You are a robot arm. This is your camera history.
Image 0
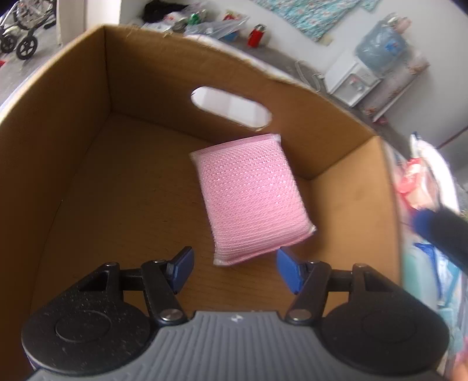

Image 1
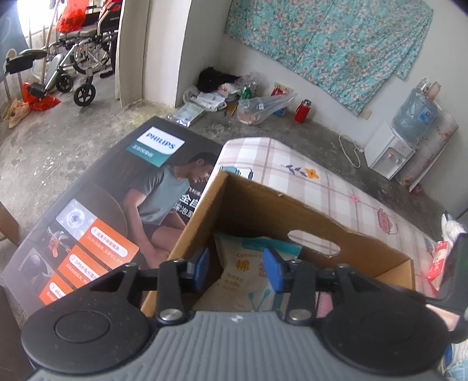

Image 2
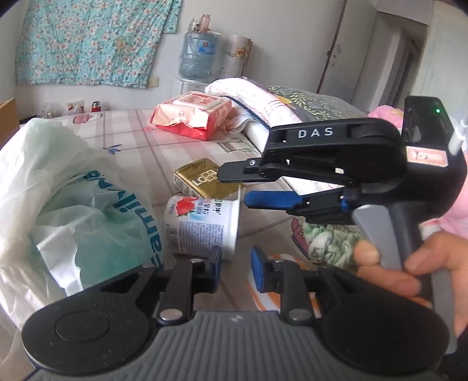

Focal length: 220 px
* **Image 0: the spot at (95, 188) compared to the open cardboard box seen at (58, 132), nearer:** the open cardboard box seen at (58, 132)
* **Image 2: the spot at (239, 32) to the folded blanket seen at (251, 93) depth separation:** 0.997m
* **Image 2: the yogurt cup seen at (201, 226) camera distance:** 0.177m
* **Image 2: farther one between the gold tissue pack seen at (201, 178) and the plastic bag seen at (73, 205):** the gold tissue pack
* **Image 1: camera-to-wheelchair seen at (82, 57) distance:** 0.958m
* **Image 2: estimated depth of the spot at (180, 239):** 0.180m
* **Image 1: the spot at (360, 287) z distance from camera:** 0.074m
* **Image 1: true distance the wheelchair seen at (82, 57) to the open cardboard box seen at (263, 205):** 1.604m
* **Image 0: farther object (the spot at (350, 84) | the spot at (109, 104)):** the spot at (350, 84)
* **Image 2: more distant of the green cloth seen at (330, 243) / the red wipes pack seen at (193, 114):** the red wipes pack
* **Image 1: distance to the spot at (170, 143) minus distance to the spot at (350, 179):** -0.845m
